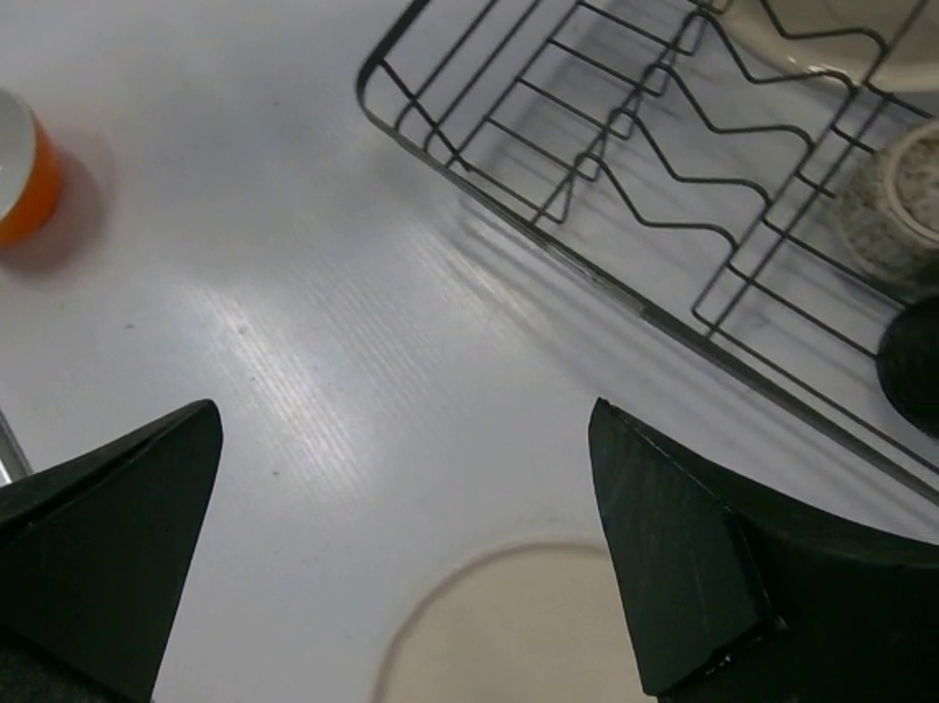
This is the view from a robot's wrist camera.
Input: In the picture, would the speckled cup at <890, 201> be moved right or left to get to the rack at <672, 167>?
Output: Left.
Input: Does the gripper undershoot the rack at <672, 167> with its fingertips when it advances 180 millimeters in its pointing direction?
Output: Yes.
